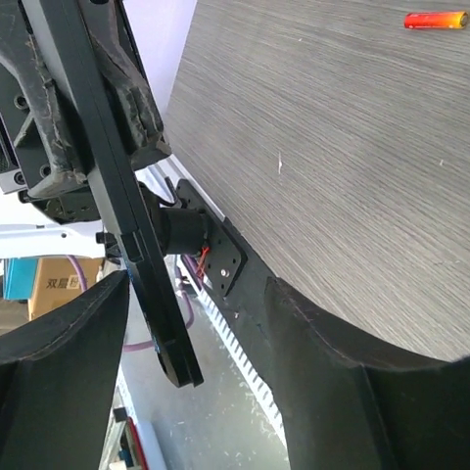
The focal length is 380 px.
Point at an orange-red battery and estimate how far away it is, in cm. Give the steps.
Location: (440, 20)
Edges: (404, 20), (468, 20)
Size in pixels = 468 - 404 = 64 px
Actual size ≈ 4.2 cm
Distance = focal length × actual size / size in pixels = 380 × 4.2 / 64 = 24.9 cm
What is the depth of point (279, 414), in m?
0.395
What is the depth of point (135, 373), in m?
0.736
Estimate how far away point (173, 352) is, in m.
0.119
